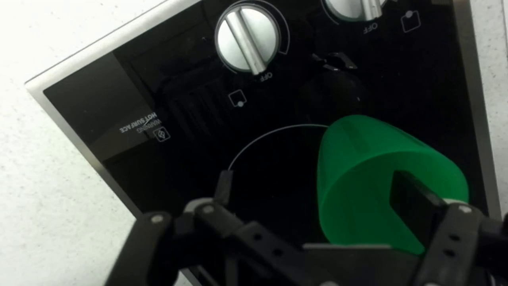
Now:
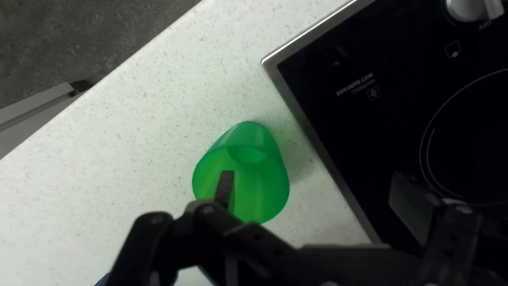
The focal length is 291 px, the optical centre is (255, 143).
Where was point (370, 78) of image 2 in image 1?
[154, 117]
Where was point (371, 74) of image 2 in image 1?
[154, 113]
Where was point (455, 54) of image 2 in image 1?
[240, 103]
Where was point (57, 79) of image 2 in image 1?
out of view
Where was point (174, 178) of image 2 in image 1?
out of view
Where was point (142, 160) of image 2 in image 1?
out of view
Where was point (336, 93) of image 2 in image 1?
[120, 130]
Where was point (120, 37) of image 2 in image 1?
hidden
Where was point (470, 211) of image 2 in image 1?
on the gripper
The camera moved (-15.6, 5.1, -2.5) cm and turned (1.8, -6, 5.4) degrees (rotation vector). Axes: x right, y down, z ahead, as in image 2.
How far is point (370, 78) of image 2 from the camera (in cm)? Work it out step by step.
In image 1: (154, 117)
Lens distortion: small
Corrected for the turn = (154, 117) rotated by (-1.8, 6, -5.4) degrees = (186, 135)
Disparity in x = 186 - 370 = -184 px
Pixels from centre = 186 - 255 = -69 px
Depth = (focal length · move right - pixels from centre · move ahead) / disparity = (291 · (-15.6) - (-69) · (-2.5)) / (-184) = (-4539.6 - 172.5) / (-184) = -4712.1 / (-184) = 25.6 cm
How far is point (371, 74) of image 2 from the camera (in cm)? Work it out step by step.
In image 1: (154, 113)
Lens distortion: small
Corrected for the turn = (154, 113) rotated by (-1.8, 6, -5.4) degrees = (185, 131)
Disparity in x = 185 - 371 = -186 px
Pixels from centre = 185 - 255 = -70 px
Depth = (focal length · move right - pixels from centre · move ahead) / disparity = (291 · (-15.6) - (-70) · (-2.5)) / (-186) = (-4539.6 - 175) / (-186) = -4714.6 / (-186) = 25.3 cm
